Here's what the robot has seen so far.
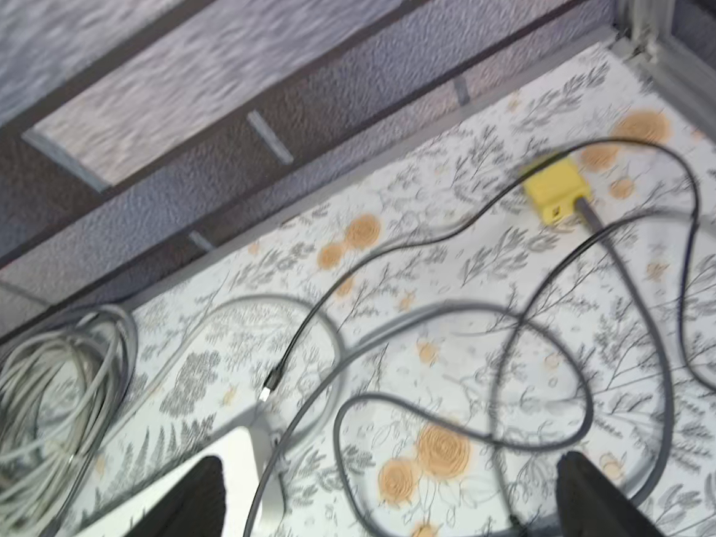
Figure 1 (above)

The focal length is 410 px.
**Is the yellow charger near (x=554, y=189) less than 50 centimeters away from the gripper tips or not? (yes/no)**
yes

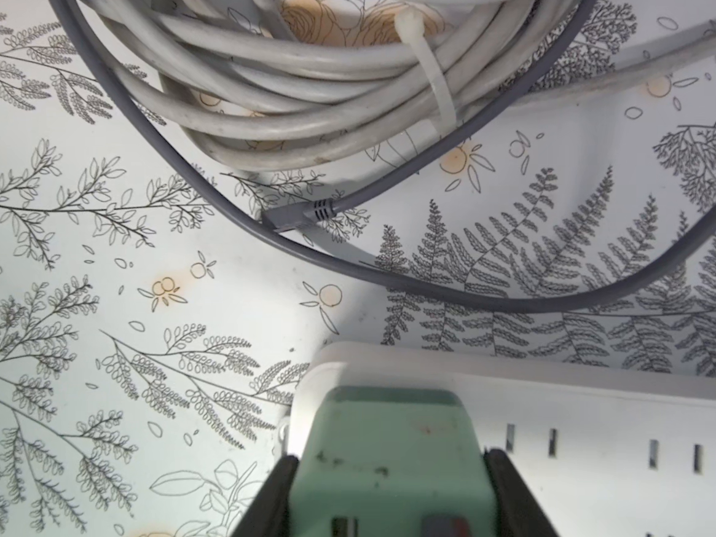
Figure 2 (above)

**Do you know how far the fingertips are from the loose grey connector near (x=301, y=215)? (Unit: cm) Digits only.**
9.2

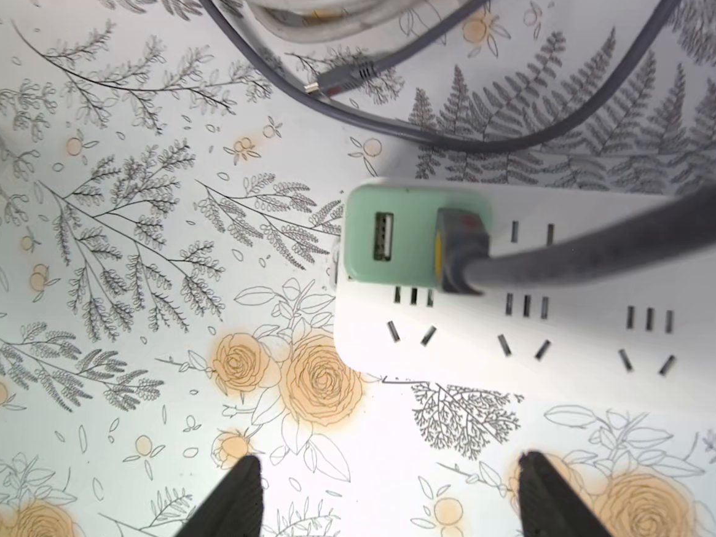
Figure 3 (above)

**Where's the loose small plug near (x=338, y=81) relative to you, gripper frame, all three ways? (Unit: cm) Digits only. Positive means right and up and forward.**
-2.3, +6.6, +13.3

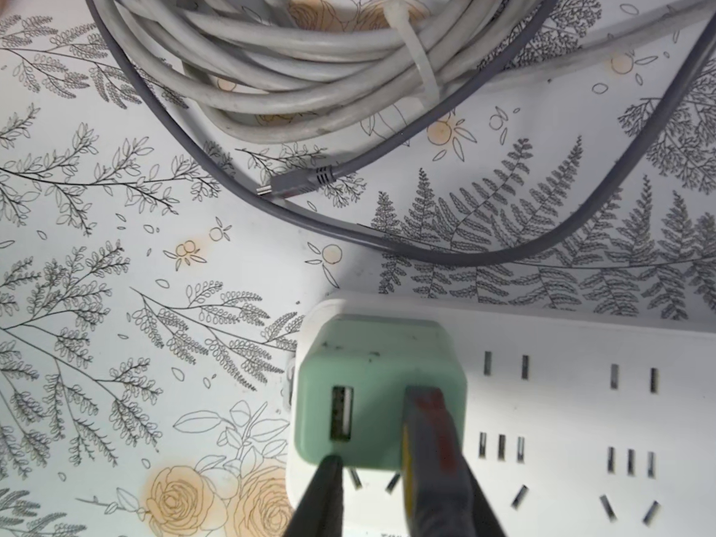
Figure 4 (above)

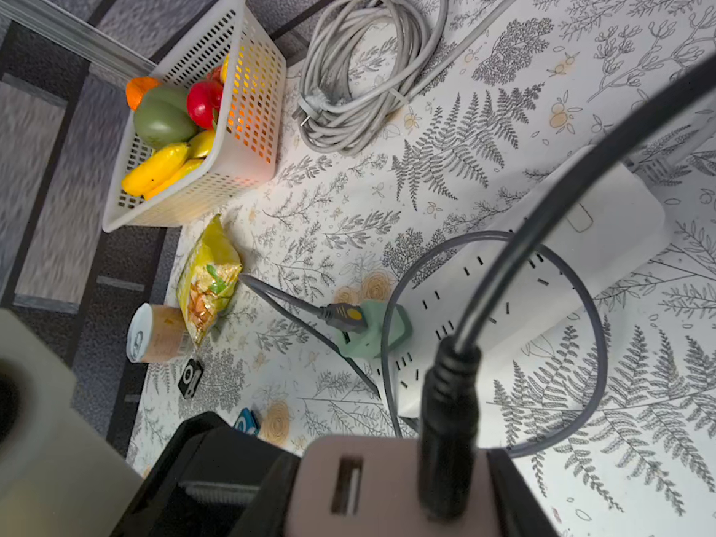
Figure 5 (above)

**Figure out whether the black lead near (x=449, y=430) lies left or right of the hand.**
right

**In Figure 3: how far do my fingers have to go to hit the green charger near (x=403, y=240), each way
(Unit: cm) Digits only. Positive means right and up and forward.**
+0.5, +2.1, +7.3

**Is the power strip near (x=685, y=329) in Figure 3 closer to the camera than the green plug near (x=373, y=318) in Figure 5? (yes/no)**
yes

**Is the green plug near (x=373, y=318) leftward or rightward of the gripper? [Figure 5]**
left

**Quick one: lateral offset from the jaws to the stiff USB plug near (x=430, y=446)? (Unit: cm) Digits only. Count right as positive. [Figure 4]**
+0.8

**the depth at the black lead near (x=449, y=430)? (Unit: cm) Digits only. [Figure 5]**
6.9

